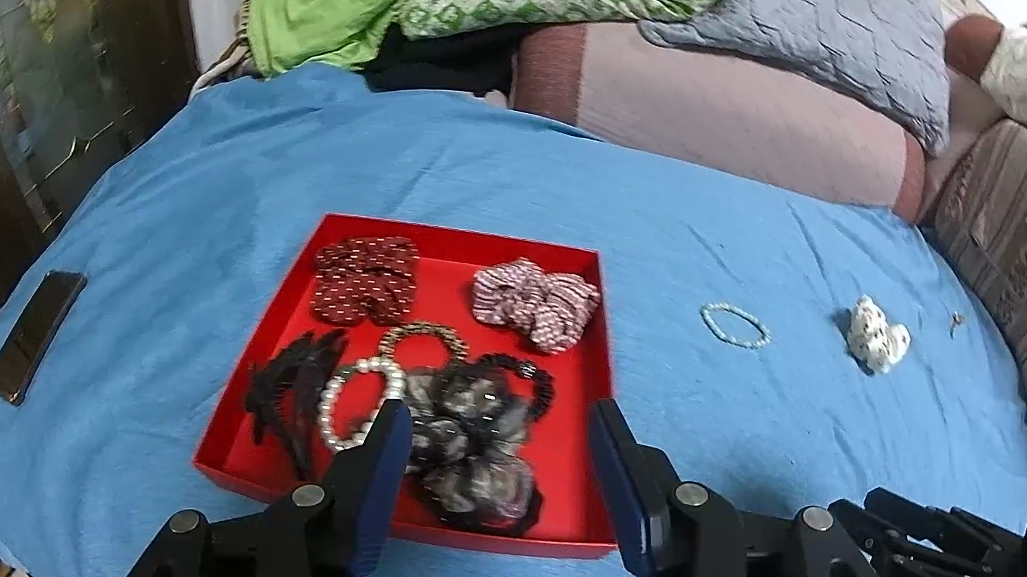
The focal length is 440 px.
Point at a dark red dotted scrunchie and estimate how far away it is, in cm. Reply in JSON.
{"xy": [367, 278], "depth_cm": 30.2}
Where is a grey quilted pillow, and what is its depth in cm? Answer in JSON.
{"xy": [820, 6], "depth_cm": 45.1}
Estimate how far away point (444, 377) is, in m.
0.24
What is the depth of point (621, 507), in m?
0.08
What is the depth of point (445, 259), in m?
0.37
